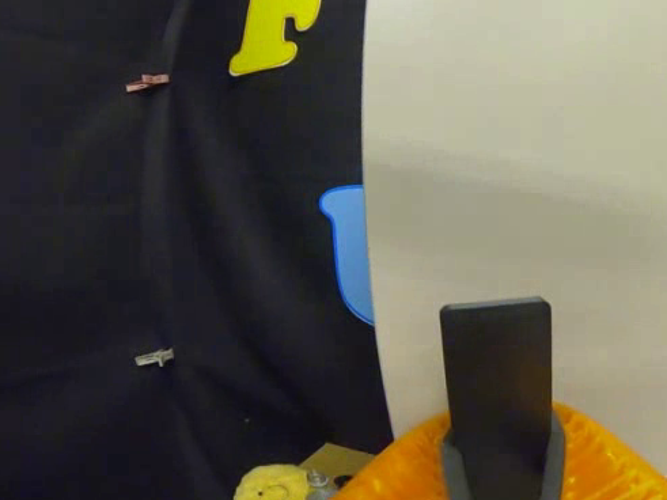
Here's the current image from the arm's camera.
What's the difference between how far pixel (166, 400) is and how far pixel (323, 7) is from the camera?
(A) 554mm
(B) 263mm
(C) 382mm
(D) 803mm
Answer: (B)
How far does pixel (353, 131) sit from pixel (371, 374)?
(A) 288mm
(B) 517mm
Answer: (B)
Straight-line distance, pixel (166, 400) to pixel (200, 401)?
(A) 47mm
(B) 97mm
(C) 23mm
Answer: (B)
distance pixel (294, 325) and pixel (323, 7)
(A) 717mm
(B) 1276mm
Answer: (A)
